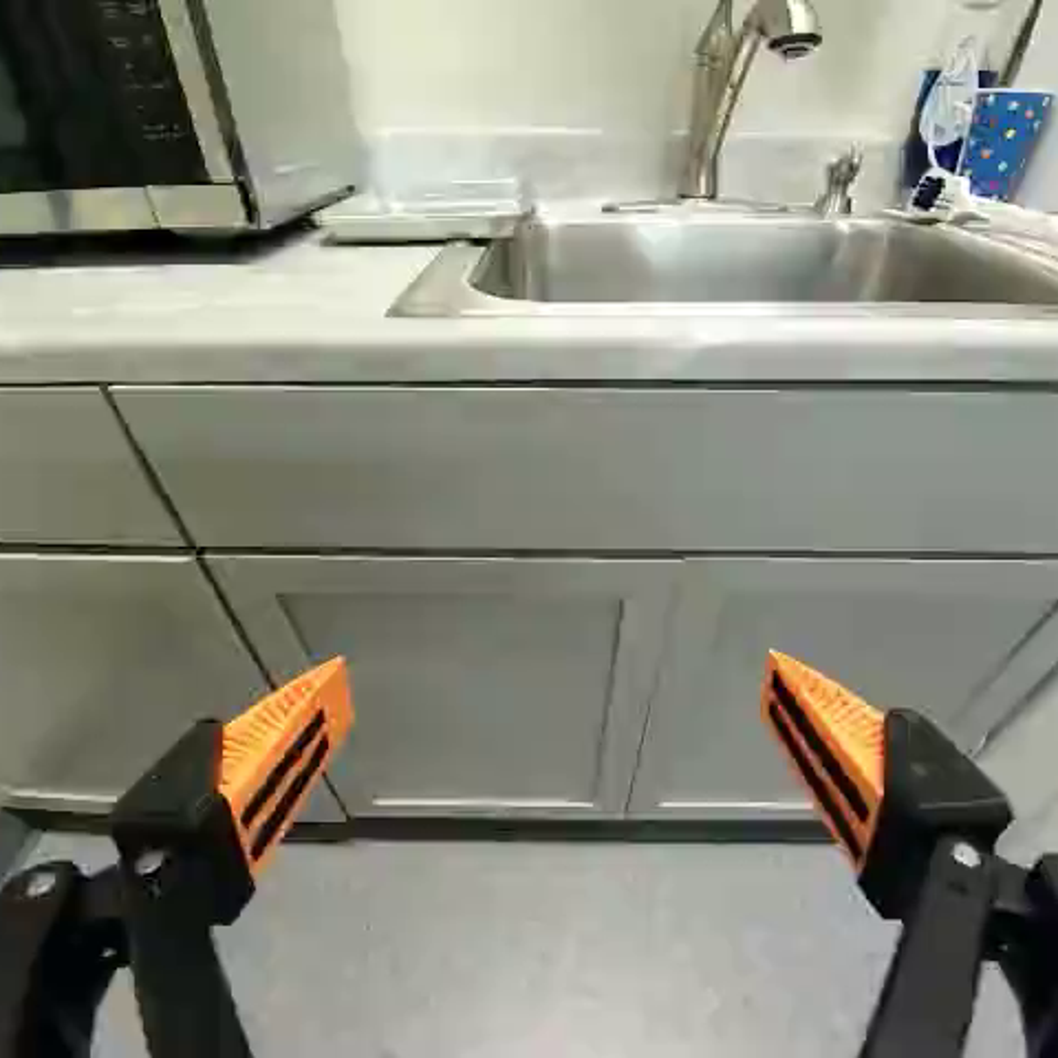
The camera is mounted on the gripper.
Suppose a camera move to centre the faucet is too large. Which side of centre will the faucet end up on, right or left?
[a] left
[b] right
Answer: [a]
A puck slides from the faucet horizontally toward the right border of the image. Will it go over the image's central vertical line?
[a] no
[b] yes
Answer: [a]
